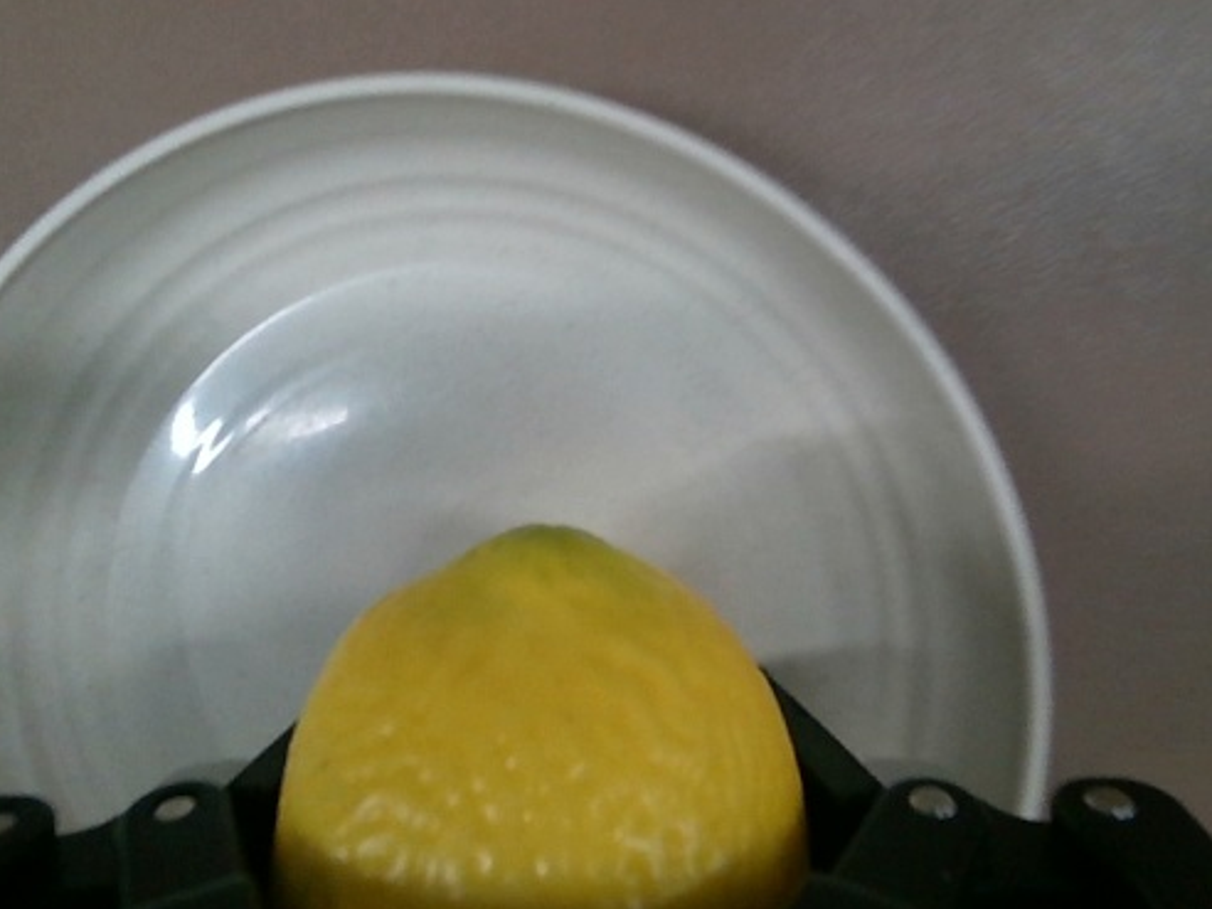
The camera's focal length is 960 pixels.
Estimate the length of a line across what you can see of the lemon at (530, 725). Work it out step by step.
True size ≈ 5.8 cm
Edge pixels: (299, 725), (784, 725)
Size in pixels = 784 − 299 = 485 px
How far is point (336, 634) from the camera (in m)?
0.171
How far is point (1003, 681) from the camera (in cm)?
14.5
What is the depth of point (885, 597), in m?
0.155
